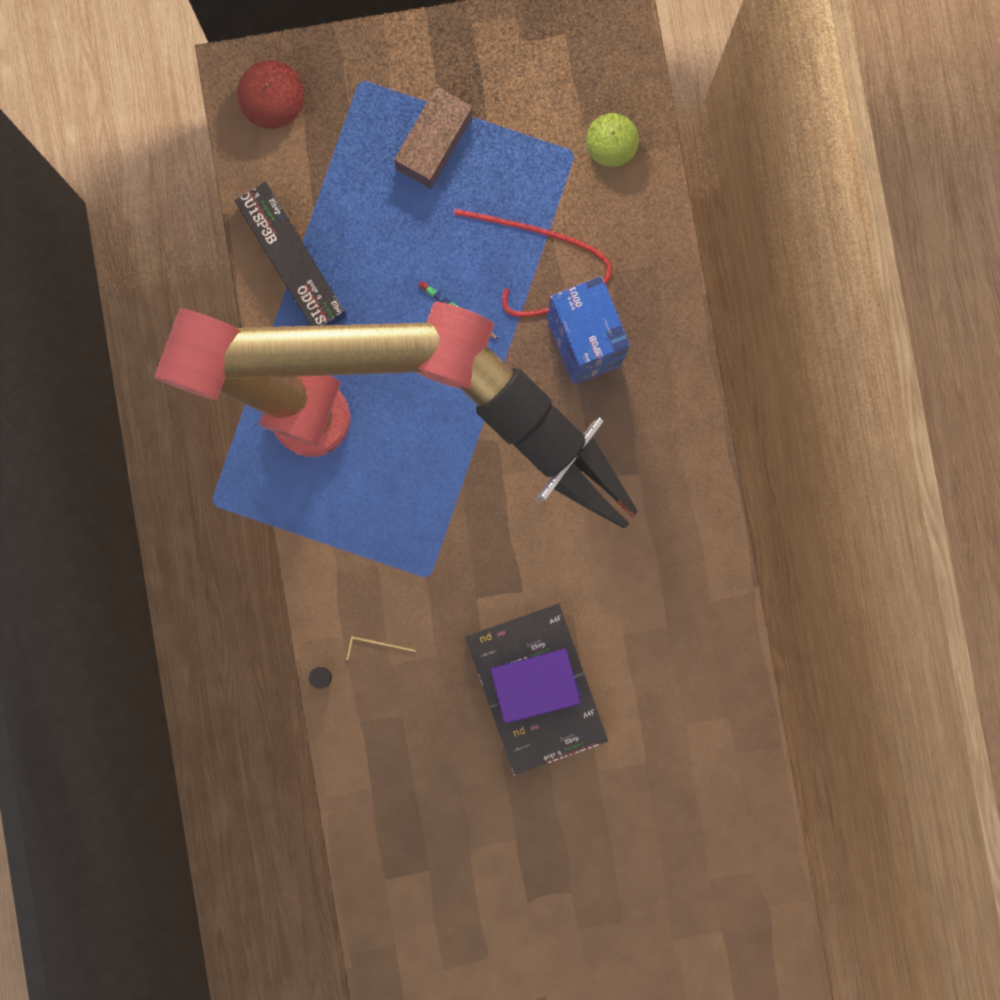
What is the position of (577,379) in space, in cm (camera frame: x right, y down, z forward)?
(9.5, -14.8, 256.4)

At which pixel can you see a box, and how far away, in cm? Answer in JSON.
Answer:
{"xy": [535, 685], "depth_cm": 252.8}

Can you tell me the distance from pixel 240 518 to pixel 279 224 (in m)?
0.872

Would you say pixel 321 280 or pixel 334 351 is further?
pixel 321 280

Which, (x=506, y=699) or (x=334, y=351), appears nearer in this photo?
(x=334, y=351)

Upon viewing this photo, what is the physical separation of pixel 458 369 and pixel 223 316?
1.128 m

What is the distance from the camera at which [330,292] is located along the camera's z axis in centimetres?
257.3

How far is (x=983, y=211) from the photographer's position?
3395 mm

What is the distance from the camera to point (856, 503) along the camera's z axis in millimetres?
2674

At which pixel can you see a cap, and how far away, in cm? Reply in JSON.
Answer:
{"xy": [320, 677], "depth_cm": 255.1}

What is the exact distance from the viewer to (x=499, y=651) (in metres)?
2.558

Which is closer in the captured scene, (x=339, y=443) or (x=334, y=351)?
(x=334, y=351)

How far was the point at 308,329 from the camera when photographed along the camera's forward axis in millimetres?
2303

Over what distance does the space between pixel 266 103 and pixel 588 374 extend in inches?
20.28

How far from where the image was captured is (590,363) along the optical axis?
245.3 cm

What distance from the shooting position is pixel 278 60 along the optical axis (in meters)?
2.638

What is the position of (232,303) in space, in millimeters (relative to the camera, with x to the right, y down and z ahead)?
(-432, -318, 3380)

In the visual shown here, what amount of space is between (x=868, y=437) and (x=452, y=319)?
54.8 cm

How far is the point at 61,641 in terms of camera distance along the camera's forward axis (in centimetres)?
261.5
